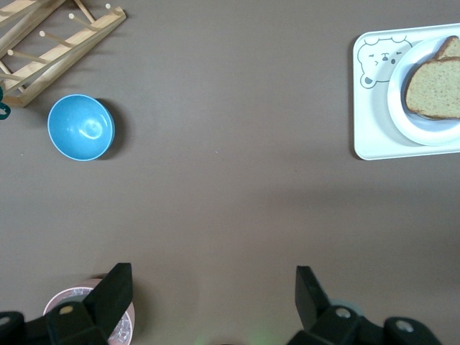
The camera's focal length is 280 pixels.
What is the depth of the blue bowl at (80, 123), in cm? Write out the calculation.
Real span ≈ 13.4 cm
Edges: (58, 149), (102, 105)
Apparent span = √((102 − 58)² + (149 − 105)²) = 62 px
Depth = focal length × real span ÷ apparent span = 280 × 13.4 ÷ 62 = 60.5 cm
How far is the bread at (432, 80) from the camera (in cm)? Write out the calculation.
Real span ≈ 11.4 cm
Edges: (432, 59), (432, 118)
Apparent span = 118 − 59 = 59 px
Depth = focal length × real span ÷ apparent span = 280 × 11.4 ÷ 59 = 54.1 cm
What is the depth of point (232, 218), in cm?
65.2
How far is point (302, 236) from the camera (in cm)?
65.8
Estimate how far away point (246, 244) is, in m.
0.66
